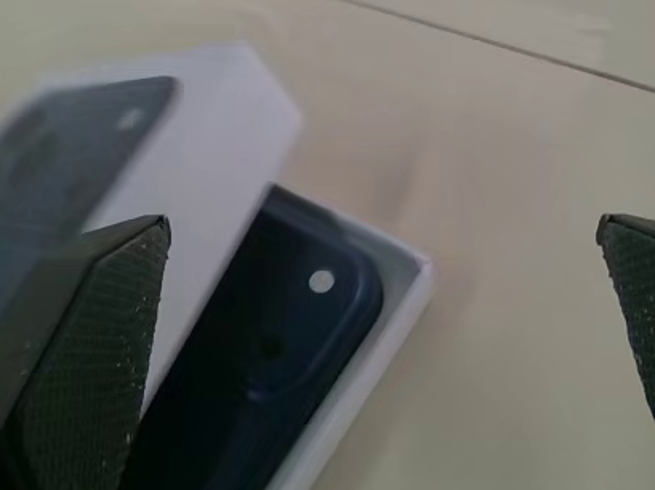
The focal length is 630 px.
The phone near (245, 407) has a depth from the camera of 0.158 metres.
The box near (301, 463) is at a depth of 0.152 metres.
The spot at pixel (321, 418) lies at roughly 0.156 metres from the camera.
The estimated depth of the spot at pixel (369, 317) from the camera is 0.166 metres.
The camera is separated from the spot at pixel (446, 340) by 0.162 metres.
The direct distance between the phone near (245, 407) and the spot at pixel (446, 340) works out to 0.052 metres.
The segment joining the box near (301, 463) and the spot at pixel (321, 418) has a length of 0.011 metres.
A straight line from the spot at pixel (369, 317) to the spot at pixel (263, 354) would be 0.029 metres long.
